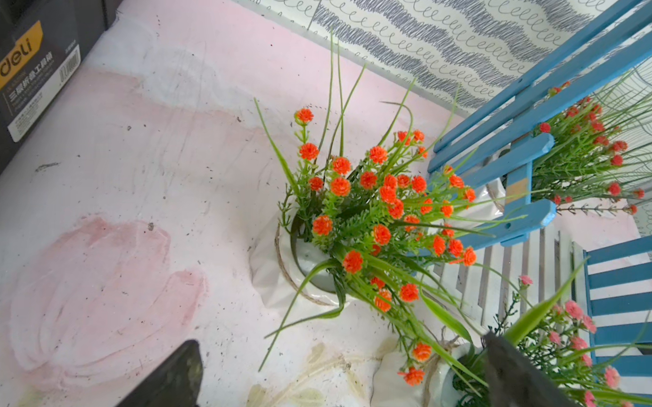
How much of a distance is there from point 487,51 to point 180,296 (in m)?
0.479

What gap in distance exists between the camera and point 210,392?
0.787ft

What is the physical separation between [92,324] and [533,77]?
0.434 meters

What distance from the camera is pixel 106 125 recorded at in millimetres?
273

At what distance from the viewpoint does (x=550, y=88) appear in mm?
279

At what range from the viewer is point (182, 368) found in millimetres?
88

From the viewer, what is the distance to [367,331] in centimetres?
30.5

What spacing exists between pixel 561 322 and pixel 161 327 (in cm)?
27.1

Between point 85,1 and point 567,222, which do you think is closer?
point 85,1

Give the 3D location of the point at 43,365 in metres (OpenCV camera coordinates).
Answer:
(-0.171, 0.091, 0.211)

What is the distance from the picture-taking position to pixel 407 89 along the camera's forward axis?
493 mm

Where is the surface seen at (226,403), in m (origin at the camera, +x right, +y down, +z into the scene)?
(-0.069, 0.132, 0.242)

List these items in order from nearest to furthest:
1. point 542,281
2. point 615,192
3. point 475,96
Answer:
point 615,192 → point 542,281 → point 475,96

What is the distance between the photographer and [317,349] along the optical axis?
0.281m

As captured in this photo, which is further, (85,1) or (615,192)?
(615,192)

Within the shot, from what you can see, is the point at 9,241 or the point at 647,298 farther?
the point at 647,298

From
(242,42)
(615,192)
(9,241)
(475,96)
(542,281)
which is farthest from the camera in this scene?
(475,96)

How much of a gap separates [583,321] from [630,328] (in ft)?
0.937

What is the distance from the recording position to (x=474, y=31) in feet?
1.356

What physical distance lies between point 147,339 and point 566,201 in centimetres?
37.2

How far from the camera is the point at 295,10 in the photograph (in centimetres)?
42.1

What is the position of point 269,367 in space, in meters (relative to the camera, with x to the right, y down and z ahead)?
(-0.043, 0.119, 0.261)

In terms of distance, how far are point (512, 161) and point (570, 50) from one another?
130mm
